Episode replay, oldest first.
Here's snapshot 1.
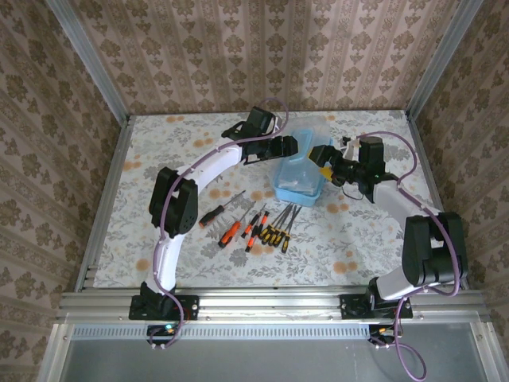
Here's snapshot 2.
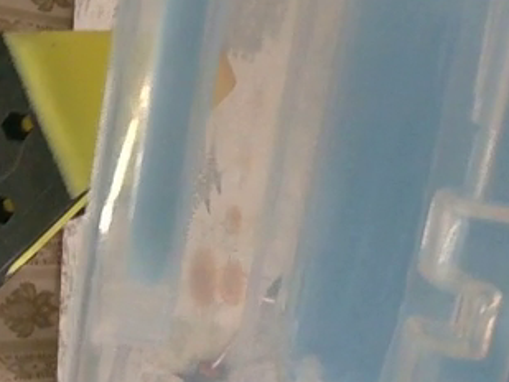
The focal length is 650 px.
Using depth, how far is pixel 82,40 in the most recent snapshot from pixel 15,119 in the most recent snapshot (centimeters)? ~2.1 cm
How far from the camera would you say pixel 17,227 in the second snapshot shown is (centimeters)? ~12.8 cm
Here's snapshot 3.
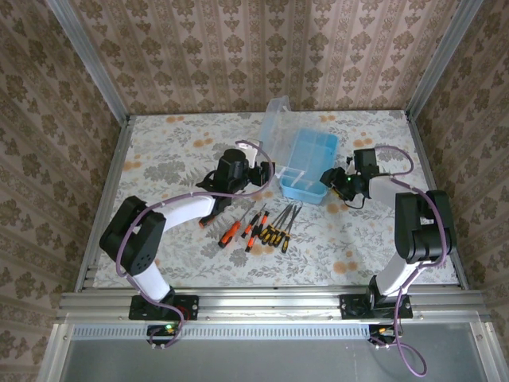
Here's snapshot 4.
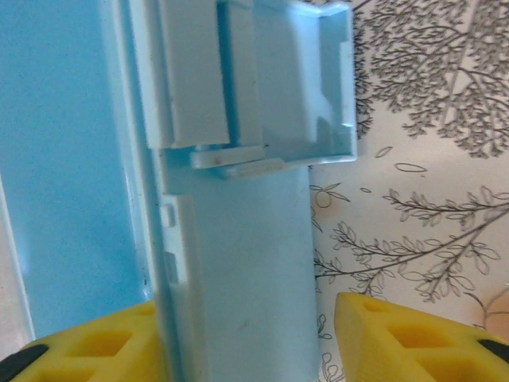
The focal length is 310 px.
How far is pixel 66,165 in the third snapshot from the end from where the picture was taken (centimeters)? ~12.5 cm
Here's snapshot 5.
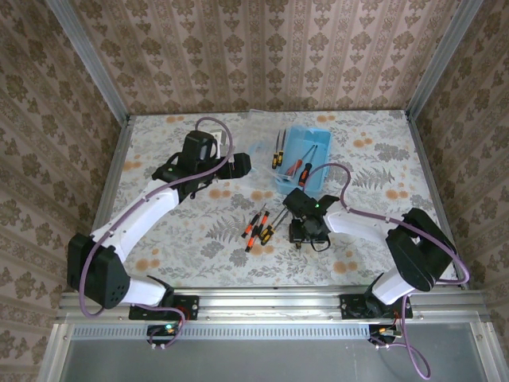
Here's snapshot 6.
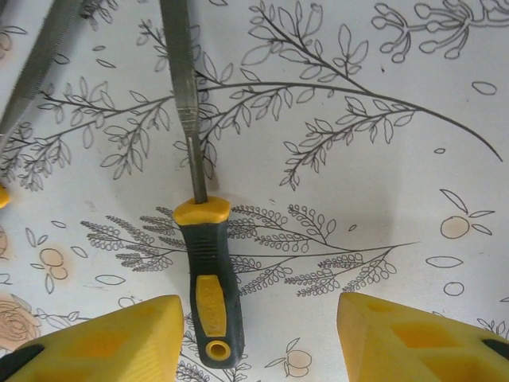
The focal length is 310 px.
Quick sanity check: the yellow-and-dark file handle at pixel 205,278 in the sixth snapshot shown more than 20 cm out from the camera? no
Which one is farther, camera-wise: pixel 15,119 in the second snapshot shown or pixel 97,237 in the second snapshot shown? pixel 15,119 in the second snapshot shown
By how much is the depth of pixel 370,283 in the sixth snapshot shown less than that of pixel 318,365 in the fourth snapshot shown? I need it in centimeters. 2.9 cm
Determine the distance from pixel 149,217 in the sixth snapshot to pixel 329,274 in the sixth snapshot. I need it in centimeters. ~6.4 cm
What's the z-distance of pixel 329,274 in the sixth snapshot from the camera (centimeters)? ~10.5 cm
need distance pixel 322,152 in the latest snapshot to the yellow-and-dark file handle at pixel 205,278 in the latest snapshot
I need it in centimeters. ~5.4 cm
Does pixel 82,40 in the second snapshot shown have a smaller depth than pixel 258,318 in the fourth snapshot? no
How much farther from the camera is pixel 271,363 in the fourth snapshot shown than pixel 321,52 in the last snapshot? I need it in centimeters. 2.0 cm
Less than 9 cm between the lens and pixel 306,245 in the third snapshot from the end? no
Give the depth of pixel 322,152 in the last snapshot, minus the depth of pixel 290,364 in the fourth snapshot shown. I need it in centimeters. -2.2 cm
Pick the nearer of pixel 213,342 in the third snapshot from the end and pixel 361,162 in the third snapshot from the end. pixel 213,342 in the third snapshot from the end
